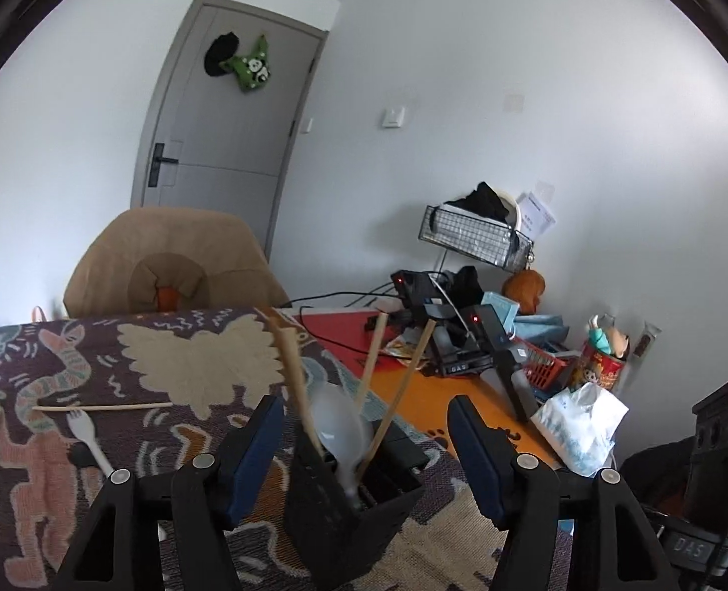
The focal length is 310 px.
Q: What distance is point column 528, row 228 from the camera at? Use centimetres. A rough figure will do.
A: 68 cm
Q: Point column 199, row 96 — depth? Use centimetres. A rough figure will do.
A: 117 cm
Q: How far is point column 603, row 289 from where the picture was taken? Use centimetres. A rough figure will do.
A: 54 cm
